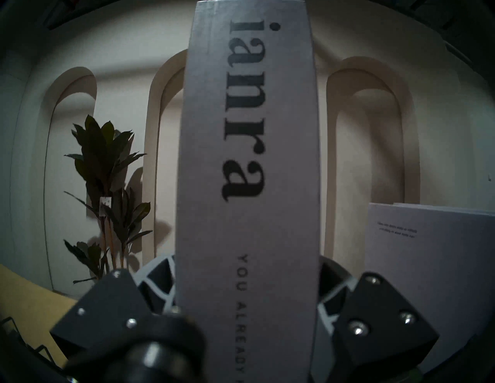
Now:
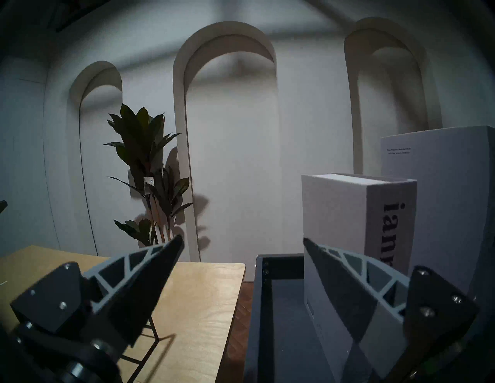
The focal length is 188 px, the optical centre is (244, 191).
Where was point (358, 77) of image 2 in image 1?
[338, 118]
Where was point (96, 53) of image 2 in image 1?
[79, 58]
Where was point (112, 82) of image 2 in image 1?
[88, 91]
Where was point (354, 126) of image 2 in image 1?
[329, 166]
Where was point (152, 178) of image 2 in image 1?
[109, 199]
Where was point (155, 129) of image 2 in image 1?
[120, 146]
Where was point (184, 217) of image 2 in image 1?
[141, 245]
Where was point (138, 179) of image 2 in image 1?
[94, 198]
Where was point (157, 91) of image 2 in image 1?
[131, 106]
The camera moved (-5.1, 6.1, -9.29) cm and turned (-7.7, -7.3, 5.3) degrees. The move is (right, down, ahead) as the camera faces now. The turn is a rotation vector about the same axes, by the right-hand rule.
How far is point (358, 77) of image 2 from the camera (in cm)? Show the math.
In image 1: (338, 118)
Lens distortion: too large to triangulate
Depth by eye ~ 135.7 cm
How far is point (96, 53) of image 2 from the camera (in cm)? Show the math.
In image 1: (79, 58)
Lens distortion: too large to triangulate
Depth by eye ~ 142.9 cm
